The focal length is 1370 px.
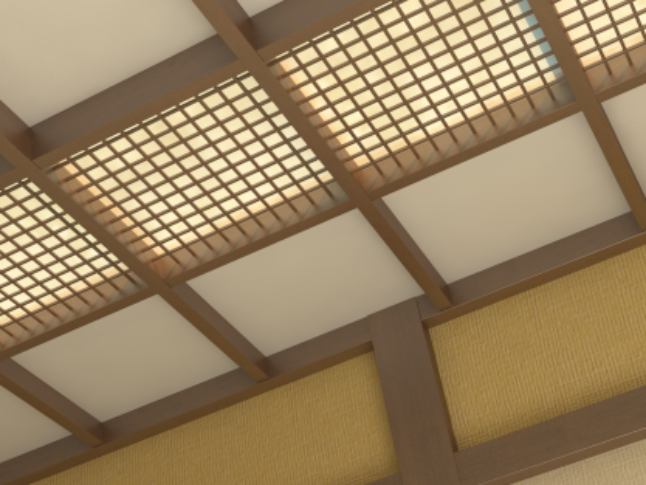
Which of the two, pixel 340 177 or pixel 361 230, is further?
pixel 361 230

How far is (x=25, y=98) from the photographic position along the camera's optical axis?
3840 mm

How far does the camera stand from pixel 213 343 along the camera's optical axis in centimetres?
473

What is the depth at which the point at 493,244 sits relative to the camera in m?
4.69

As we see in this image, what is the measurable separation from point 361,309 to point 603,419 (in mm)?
972

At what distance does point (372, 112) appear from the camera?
160 inches

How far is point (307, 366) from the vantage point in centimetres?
493

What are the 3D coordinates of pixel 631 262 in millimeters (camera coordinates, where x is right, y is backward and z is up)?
(1020, -4651, -71)

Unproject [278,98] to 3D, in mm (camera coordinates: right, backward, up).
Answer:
(-125, -3820, 393)

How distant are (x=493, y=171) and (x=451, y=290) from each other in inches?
23.2

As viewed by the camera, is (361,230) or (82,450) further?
(82,450)

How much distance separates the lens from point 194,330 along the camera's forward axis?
481cm

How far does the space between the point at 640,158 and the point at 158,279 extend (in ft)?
5.15

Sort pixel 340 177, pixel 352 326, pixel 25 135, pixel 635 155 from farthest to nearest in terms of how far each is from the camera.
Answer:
pixel 352 326 > pixel 635 155 > pixel 340 177 > pixel 25 135

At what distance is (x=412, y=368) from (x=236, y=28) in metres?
1.59

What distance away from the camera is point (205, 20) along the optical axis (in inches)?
147

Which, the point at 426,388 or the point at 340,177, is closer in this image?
the point at 340,177

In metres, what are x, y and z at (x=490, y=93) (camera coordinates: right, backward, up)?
(0.48, -4.04, 0.42)

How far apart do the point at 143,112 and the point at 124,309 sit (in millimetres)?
1056

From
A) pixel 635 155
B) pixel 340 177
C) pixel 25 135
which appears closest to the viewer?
pixel 25 135

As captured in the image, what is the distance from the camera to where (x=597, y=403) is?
436 cm

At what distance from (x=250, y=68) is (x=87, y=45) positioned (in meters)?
0.44

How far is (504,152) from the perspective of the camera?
14.2 ft
